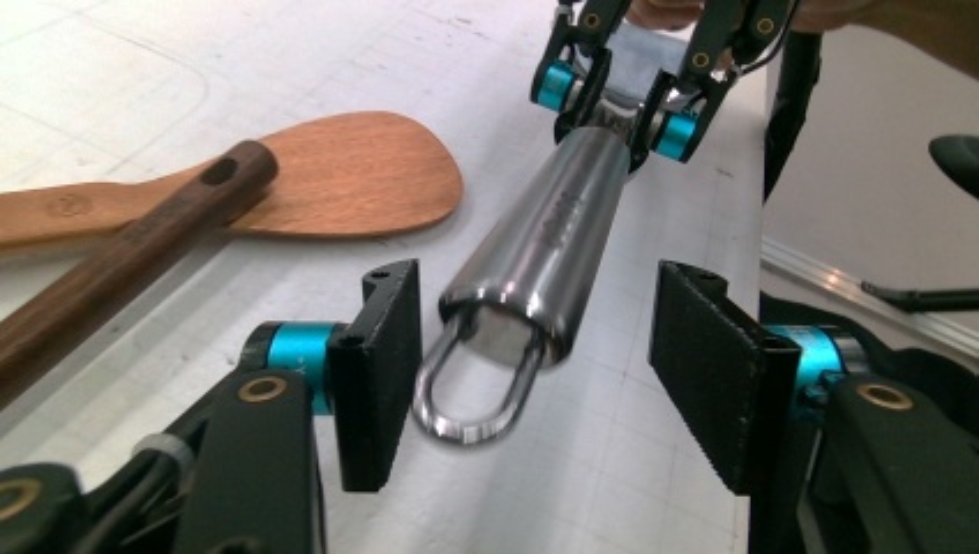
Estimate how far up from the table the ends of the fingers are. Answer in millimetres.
72
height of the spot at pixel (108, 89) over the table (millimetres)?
0
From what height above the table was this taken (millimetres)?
161
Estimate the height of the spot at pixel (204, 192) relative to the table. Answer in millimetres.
29
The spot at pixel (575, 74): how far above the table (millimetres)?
69
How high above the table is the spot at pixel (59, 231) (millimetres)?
17
